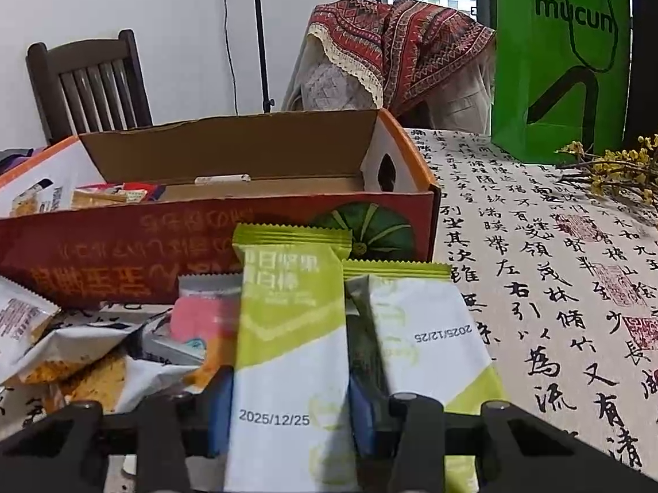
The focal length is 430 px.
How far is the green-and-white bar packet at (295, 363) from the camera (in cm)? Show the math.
Actual span: about 3.6 cm
Opposite edges: (235, 364), (347, 363)
Span in pixels = sqrt((347 - 235)^2 + (364 - 363)^2) = 112 px
Distance from the camera = focal length * actual span / span in pixels = 430 * 3.6 / 112 = 13.8 cm
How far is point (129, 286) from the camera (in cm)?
23.3
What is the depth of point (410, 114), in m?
1.06
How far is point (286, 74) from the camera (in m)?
1.63
